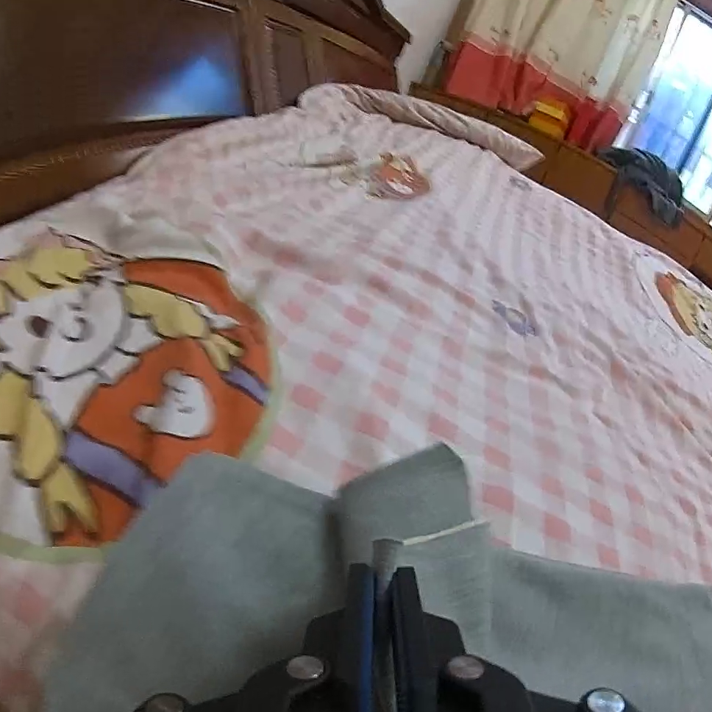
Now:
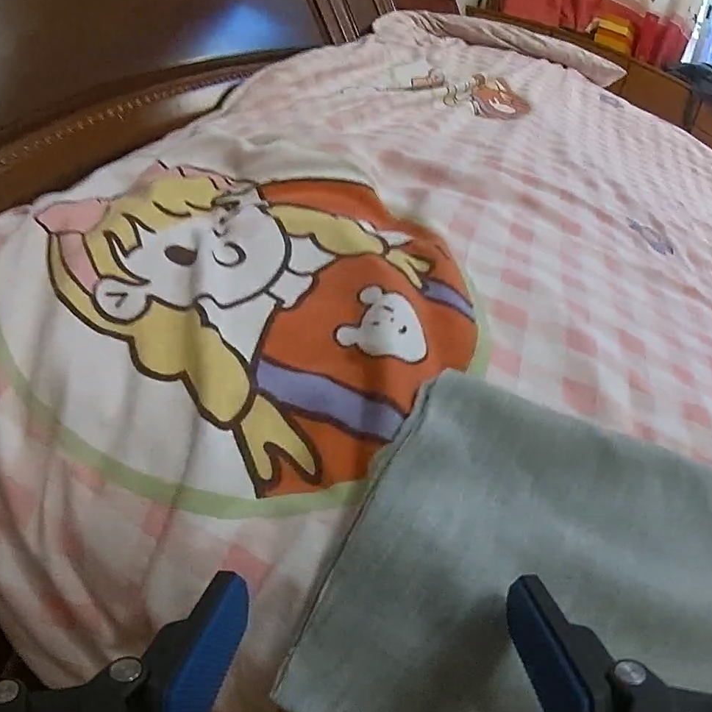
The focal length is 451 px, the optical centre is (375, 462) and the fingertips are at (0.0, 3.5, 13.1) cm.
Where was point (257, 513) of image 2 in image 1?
[43, 558]
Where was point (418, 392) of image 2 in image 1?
[178, 469]
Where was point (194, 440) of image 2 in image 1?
[10, 493]
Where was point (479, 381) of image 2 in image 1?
[233, 462]
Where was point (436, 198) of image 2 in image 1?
[280, 282]
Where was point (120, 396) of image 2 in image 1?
out of view
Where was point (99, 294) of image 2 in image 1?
out of view
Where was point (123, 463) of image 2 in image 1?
out of view
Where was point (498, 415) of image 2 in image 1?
[245, 493]
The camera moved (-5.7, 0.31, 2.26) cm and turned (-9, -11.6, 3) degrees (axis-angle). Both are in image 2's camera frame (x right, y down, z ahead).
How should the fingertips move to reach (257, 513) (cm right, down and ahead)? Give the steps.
In image 1: (43, 558)
Lens distortion: too large to triangulate
Depth by eye ≈ 13.9 cm
Right of the camera = (x - centre x) * depth / focal length = (257 - 375) * 13.9 / 451 = -3.6 cm
Down from the camera = (y - centre y) * depth / focal length = (513 - 462) * 13.9 / 451 = 1.6 cm
From the fingertips = (right, down, depth) - fingertips = (-3.6, 1.6, 13.9) - (0.0, 3.5, 13.1) = (-3.6, -1.9, 0.8) cm
Between the fingers? maybe
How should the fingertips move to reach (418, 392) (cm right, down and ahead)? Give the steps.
In image 1: (178, 469)
Lens distortion: too large to triangulate
Depth by eye ≈ 15.4 cm
Right of the camera = (x - centre x) * depth / focal length = (418 - 375) * 15.4 / 451 = 1.5 cm
Down from the camera = (y - centre y) * depth / focal length = (392 - 462) * 15.4 / 451 = -2.4 cm
From the fingertips = (right, down, depth) - fingertips = (1.5, -2.4, 15.4) - (0.0, 3.5, 13.1) = (1.5, -5.9, 2.3) cm
Between the fingers? no
